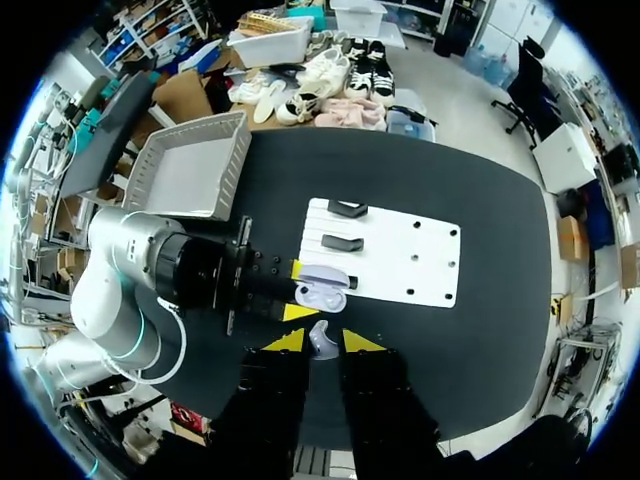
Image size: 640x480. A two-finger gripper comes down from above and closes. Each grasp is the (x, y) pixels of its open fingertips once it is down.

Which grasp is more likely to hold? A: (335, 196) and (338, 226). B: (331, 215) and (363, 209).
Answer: A

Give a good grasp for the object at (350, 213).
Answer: [[344, 223], [349, 202]]

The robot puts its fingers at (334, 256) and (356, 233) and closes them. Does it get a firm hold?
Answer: No

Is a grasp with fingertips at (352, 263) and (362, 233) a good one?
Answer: Yes

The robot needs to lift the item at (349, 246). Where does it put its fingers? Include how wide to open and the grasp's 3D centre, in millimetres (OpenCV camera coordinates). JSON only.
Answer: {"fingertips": [[319, 238], [364, 252]], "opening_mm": 82, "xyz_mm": [30, -10, 357]}

